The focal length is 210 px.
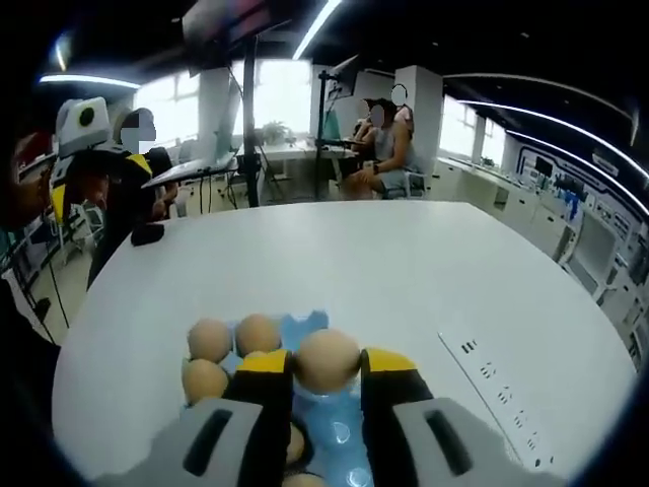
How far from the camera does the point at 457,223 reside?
538mm

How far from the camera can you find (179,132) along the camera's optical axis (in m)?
3.006

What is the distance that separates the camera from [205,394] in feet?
0.351

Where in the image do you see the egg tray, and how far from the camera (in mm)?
(335, 426), 119 mm

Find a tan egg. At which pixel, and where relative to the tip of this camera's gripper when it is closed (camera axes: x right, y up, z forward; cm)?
(327,360), offset (-1.1, -0.1, -2.9)

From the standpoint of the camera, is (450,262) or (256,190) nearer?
(450,262)

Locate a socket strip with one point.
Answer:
[487,375]

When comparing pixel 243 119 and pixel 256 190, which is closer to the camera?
pixel 243 119

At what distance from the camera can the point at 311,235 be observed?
0.416m

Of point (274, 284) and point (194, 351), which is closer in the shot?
point (194, 351)

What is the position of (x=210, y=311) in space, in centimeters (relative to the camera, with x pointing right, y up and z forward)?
(-14.8, -7.8, 23.3)

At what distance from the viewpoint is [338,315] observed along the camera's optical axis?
0.249 m

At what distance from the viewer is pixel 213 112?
121.25 inches

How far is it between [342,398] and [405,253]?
0.298 m

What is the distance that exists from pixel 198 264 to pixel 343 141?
60.51 inches

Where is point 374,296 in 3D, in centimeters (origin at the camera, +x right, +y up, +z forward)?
(6.4, -6.3, 27.9)

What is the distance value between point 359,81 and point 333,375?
5054 mm

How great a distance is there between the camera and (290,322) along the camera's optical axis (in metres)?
0.205

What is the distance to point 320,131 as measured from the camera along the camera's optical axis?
148.1 centimetres

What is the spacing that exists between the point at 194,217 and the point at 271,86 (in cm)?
413.3
